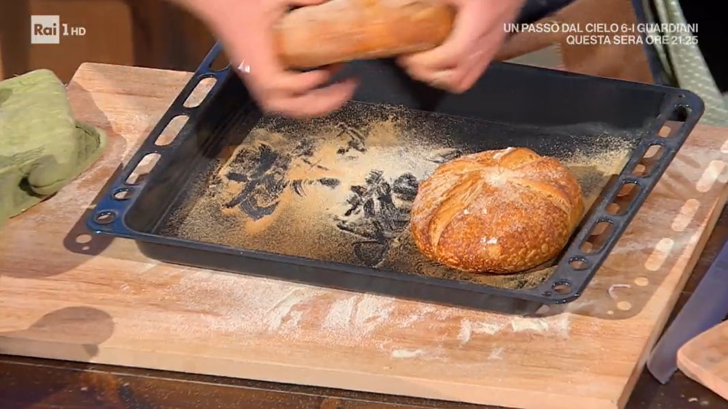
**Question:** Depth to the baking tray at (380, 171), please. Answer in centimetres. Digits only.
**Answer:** 110.9

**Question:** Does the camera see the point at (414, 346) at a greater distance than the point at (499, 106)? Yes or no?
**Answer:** no

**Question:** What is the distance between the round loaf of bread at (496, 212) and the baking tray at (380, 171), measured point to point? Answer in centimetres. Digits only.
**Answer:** 13.9

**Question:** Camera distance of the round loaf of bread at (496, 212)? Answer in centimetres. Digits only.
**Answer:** 100.5

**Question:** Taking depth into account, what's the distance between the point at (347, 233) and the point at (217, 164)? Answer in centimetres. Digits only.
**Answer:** 14.1

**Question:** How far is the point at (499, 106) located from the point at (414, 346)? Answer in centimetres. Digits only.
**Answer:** 27.7

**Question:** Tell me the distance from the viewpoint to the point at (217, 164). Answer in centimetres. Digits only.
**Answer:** 111.6

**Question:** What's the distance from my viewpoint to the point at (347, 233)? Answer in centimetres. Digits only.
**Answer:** 104.8

